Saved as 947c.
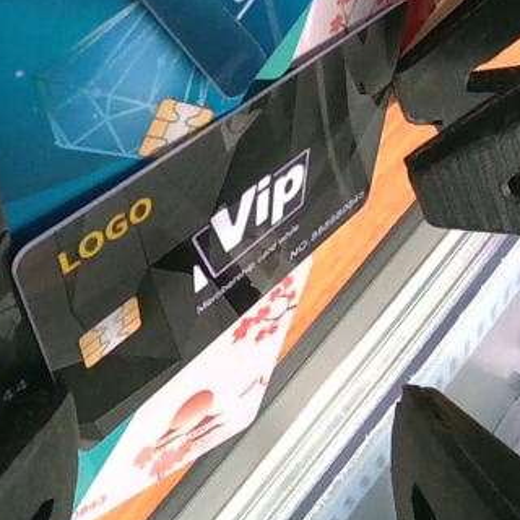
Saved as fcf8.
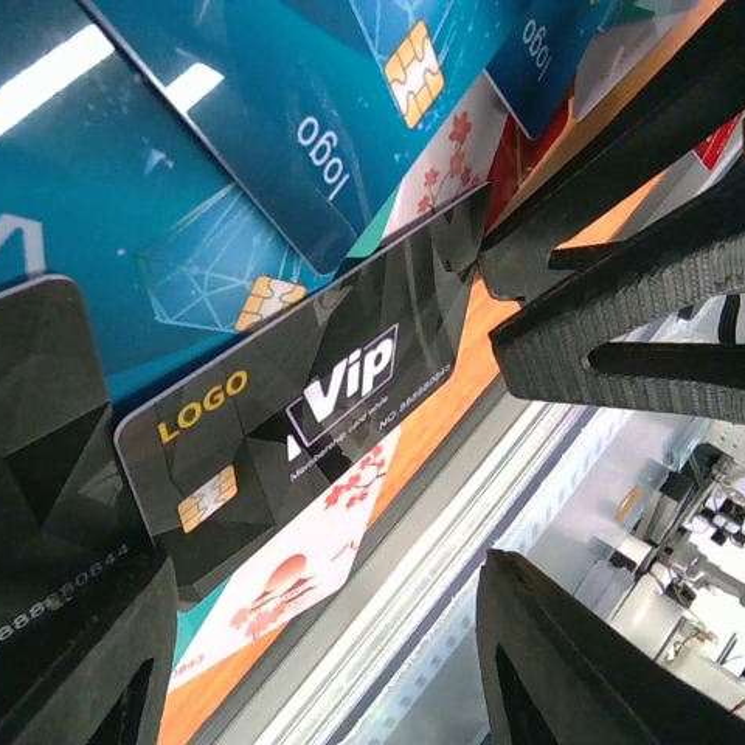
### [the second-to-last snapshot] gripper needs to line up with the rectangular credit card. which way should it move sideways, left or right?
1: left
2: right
1: left

